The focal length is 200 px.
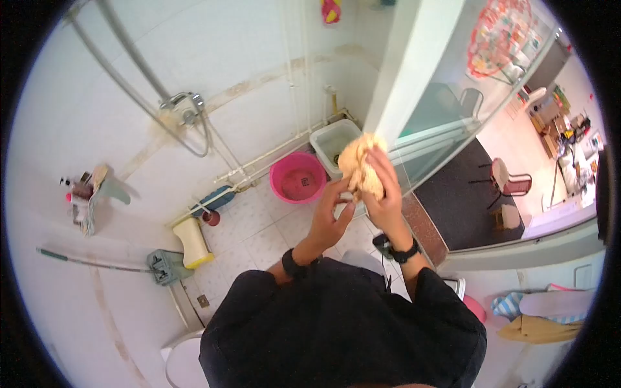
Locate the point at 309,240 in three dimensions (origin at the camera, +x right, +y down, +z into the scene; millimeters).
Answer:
(4, 81, 357)

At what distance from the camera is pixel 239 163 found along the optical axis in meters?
1.251

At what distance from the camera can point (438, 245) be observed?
1.428 m

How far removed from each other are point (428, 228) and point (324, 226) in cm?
151.1

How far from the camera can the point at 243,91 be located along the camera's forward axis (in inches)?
31.90

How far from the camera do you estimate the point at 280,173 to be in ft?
5.447

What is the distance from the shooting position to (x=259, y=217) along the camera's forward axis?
157.1 centimetres

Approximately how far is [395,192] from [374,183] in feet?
0.129

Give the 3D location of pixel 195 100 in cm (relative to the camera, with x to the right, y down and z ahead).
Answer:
(-44.9, -38.6, 64.1)

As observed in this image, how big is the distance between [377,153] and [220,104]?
2.612ft

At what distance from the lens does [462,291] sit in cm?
87.1

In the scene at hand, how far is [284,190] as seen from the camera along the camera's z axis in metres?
1.627

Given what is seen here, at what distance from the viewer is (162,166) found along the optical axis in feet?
2.806

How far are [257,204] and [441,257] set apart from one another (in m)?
1.705

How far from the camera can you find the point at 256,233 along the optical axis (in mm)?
1538

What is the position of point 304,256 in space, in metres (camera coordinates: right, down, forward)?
(-0.005, 0.111, 0.356)
